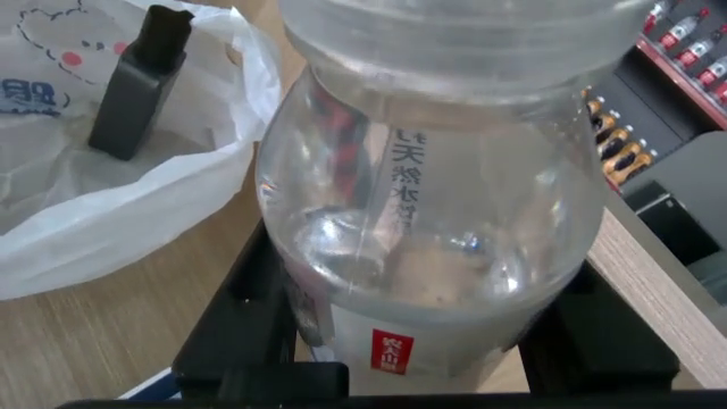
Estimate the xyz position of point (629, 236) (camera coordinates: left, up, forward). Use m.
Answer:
(-0.155, -0.019, 0.209)

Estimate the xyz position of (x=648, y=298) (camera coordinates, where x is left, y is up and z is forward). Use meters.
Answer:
(-0.160, -0.053, 0.203)

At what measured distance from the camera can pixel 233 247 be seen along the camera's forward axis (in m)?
0.314

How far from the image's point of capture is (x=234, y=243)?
318 millimetres

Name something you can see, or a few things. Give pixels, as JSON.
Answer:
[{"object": "bottle", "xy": [437, 216]}]

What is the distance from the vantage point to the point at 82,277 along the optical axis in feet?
0.752

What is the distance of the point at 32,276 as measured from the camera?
204 millimetres

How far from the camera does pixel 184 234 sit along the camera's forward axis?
11.51 inches

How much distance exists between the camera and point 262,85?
1.002 feet

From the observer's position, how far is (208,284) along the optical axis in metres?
0.279

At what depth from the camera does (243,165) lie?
11.91 inches
